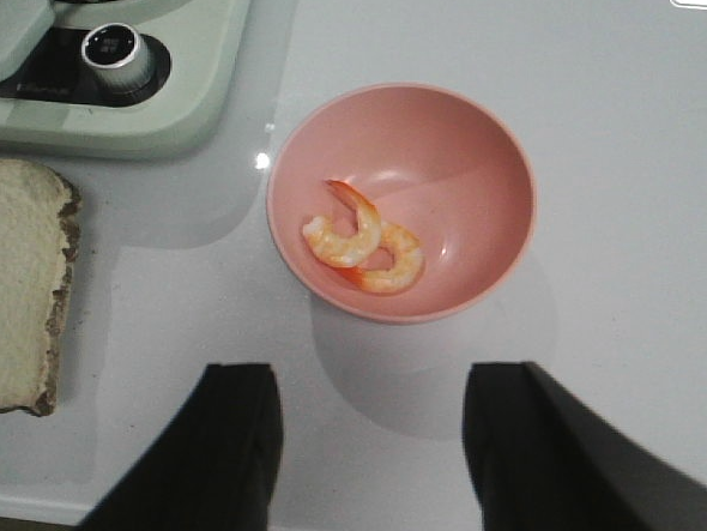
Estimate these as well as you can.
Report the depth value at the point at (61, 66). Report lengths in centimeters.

33.1 cm, roughly.

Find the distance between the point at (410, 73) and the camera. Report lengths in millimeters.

395 mm or so.

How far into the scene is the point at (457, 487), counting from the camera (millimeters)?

302 mm from the camera.

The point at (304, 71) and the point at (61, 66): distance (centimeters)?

Looks like 14.8 cm.

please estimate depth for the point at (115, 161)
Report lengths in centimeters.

I'd say 37.9 cm.

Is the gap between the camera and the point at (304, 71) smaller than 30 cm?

Nope.

